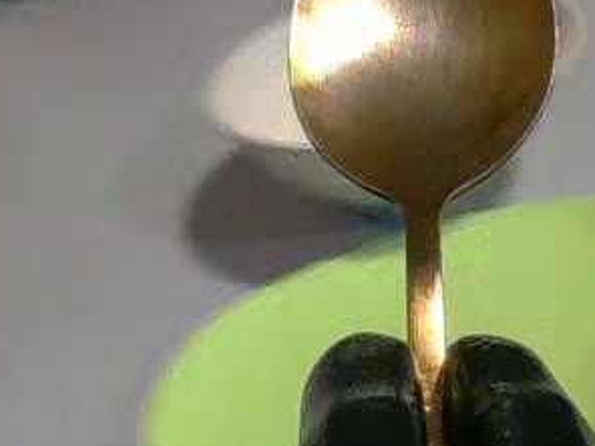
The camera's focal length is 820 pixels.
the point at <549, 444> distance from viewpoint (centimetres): 6.8
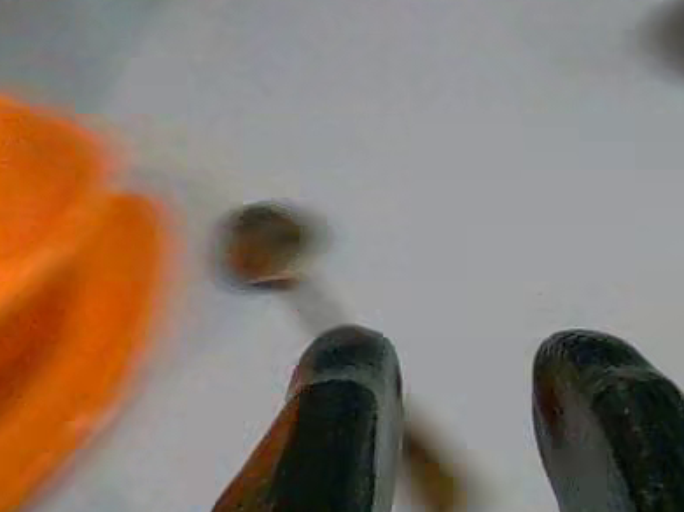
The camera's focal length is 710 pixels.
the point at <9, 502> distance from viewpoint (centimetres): 21.9
